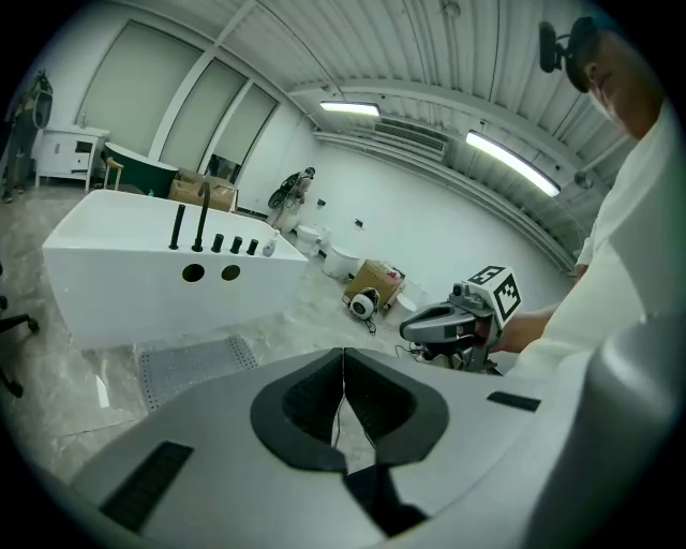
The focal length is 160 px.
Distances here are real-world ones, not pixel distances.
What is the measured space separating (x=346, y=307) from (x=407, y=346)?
41.01 inches

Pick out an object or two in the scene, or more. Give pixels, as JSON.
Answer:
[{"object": "bathtub", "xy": [119, 280]}, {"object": "mat", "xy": [194, 366]}]

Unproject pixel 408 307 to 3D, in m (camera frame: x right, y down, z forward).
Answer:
(1.020, 0.538, 2.337)

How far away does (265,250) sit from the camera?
2.949 ft

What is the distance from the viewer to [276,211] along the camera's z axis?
2827mm

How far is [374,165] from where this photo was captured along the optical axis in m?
3.053

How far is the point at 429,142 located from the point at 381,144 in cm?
96.2

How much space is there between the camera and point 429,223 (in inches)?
104.72

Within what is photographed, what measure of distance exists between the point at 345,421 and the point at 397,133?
359.7 centimetres

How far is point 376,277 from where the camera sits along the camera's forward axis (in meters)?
2.300

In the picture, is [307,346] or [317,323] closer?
[307,346]

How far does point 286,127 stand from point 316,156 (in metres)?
1.084

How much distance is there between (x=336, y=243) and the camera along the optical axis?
11.476 feet

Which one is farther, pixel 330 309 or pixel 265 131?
pixel 265 131

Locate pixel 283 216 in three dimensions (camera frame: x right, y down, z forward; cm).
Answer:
(-120.8, -116.0, 315.2)

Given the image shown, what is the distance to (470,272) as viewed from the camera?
93.69 inches

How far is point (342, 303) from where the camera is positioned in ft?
7.262

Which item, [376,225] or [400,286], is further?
[376,225]
